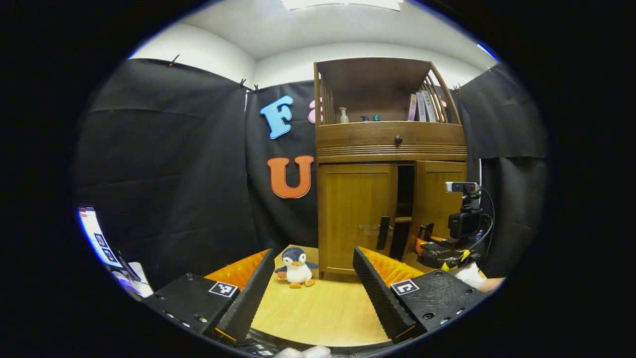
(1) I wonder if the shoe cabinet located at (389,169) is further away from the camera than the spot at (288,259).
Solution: no
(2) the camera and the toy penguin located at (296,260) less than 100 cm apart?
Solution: yes
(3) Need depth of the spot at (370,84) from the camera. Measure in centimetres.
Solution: 65.4
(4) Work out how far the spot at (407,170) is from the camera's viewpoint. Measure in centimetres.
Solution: 44.1
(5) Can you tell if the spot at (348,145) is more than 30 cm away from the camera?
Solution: yes
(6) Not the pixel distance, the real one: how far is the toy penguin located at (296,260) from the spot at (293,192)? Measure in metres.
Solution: 0.531
